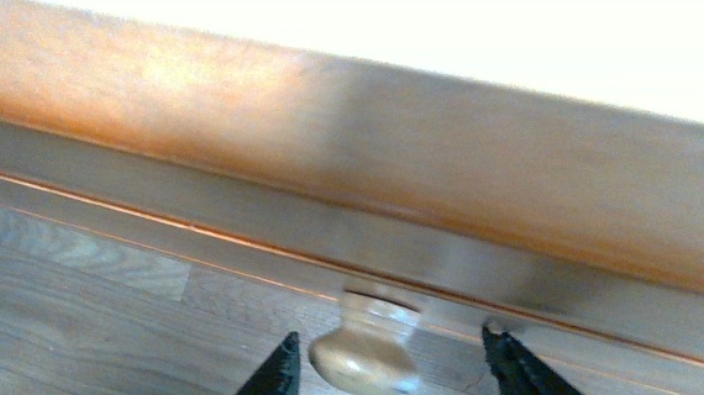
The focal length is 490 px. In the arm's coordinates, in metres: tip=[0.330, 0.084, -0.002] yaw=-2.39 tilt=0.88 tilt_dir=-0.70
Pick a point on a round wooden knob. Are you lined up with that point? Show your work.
Round wooden knob: at (364, 358)
Going straight down, the gripper lands at: (389, 345)
Offset right in the image ≈ -0.005 m
Offset up in the image ≈ -0.002 m
Image right, in the arm's axes = (cos(yaw), sin(yaw)) = (cos(-2.39), sin(-2.39)) = (-0.731, -0.683)
Image up, in the arm's axes = (-sin(yaw), cos(yaw)) = (0.683, -0.731)
Move = offset right × image right + offset up × image up = -0.005 × (-0.731, -0.683) + (-0.002) × (0.683, -0.731) = (0.002, 0.005) m
Target = tip + move = (0.330, 0.084) + (0.002, 0.005) = (0.332, 0.089) m
Distance to move = √(0.002² + 0.005²) = 0.005 m
Lined up (within 0.02 m)? 0.005 < 0.02, so yes
